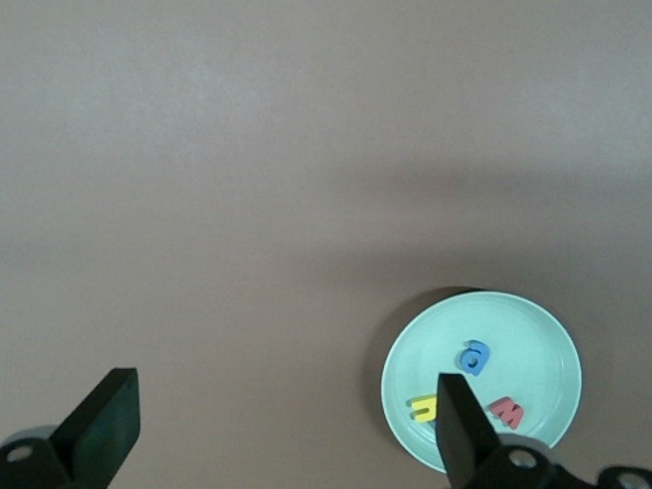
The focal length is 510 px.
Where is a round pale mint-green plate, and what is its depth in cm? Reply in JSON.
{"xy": [532, 368], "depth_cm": 52.2}
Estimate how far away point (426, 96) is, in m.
0.490
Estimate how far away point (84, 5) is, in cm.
48.1
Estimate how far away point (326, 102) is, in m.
0.492
